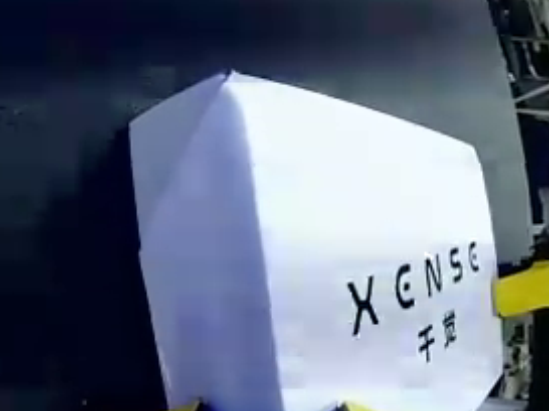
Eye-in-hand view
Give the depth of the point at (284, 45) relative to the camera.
The range from the camera to the point at (284, 45) is 18.1 centimeters.
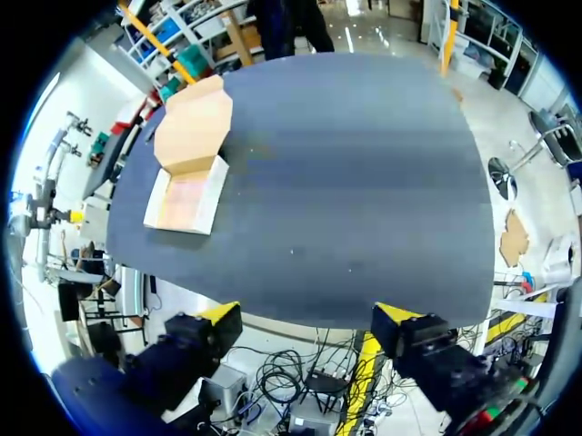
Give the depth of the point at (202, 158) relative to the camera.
The range from the camera to the point at (202, 158) is 31.3 centimeters.
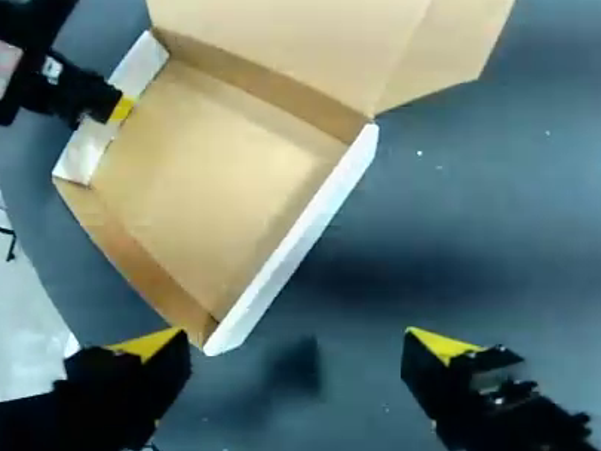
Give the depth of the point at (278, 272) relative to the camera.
The range from the camera to the point at (278, 272) is 15.0 centimeters.
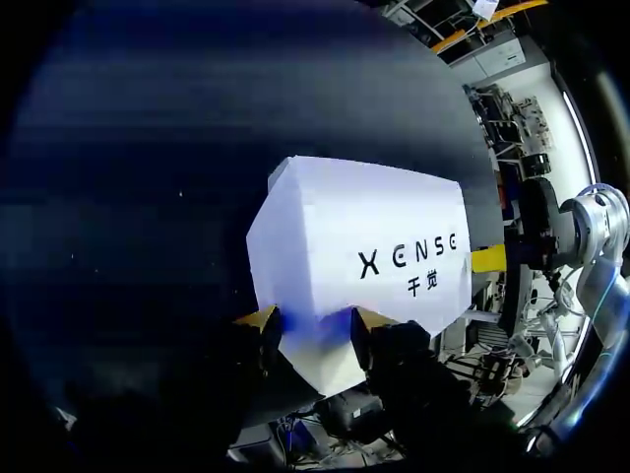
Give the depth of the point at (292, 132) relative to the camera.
The range from the camera to the point at (292, 132) is 14.7 centimeters.
